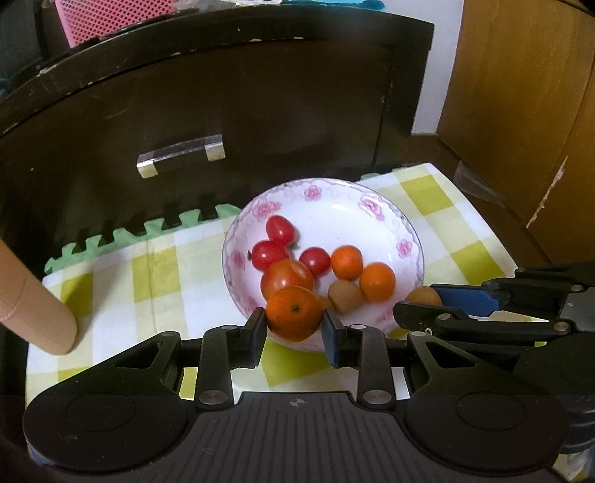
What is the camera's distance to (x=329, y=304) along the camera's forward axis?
0.23 metres

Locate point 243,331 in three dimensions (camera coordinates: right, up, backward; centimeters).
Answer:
(-2.2, -3.4, -11.2)

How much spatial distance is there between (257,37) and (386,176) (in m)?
0.23

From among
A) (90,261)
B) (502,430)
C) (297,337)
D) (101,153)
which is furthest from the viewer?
(90,261)

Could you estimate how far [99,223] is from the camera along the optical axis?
0.939 feet

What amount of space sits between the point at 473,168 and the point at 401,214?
0.64 m

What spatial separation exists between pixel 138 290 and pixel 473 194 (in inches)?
34.62

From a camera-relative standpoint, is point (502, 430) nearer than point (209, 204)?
Yes

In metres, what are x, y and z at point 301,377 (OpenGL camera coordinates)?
(0.004, -0.106, -0.215)

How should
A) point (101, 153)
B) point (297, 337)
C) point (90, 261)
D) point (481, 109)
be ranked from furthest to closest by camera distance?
point (481, 109)
point (90, 261)
point (101, 153)
point (297, 337)

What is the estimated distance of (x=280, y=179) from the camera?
0.33 m

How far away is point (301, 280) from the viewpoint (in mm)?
221

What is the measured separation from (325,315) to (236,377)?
12.1 centimetres

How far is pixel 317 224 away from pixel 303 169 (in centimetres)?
7.5

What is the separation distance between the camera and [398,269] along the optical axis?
0.25 metres

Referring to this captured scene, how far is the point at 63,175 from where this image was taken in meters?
0.22

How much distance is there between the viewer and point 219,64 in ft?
0.66

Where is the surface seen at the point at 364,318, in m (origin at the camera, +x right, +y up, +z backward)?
(0.059, -0.058, -0.230)

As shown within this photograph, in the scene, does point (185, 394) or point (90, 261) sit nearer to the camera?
point (185, 394)

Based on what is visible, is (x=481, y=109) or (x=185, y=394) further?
(x=481, y=109)

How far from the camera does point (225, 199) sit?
32.4 cm

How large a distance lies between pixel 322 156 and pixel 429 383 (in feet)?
0.96

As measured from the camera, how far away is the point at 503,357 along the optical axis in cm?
7.6
